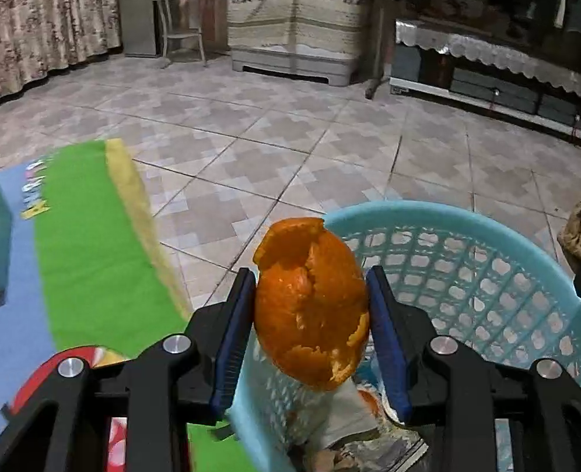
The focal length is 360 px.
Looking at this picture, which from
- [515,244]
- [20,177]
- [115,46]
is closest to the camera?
[515,244]

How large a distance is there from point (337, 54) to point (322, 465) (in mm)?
1871

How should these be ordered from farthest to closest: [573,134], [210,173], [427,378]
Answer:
[573,134] > [210,173] > [427,378]

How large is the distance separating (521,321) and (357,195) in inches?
35.29

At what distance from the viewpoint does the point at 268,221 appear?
1030 mm

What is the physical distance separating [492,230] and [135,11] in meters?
2.81

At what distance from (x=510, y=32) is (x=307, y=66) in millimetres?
1253

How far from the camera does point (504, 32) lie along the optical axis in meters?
1.59

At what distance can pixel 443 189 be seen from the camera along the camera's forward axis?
1.17m

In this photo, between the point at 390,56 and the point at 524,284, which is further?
the point at 390,56

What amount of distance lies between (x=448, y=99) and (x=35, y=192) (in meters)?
2.01

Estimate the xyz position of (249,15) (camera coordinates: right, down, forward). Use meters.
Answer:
(-0.241, -1.213, 1.725)

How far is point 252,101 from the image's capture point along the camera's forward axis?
5.469 feet

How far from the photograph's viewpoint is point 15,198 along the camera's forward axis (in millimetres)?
289

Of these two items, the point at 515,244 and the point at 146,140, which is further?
the point at 146,140

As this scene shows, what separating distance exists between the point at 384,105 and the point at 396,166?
0.58 m

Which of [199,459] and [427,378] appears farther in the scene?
[199,459]

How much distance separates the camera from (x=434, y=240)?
0.946 ft

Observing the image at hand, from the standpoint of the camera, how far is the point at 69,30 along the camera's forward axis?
1945 millimetres

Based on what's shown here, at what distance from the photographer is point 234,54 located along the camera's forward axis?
1946mm

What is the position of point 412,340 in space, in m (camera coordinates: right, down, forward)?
(0.028, 0.025, 0.080)

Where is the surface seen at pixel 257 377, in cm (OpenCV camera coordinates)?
(-1.8, 7.8, 18.7)

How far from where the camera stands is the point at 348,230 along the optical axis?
26.8cm
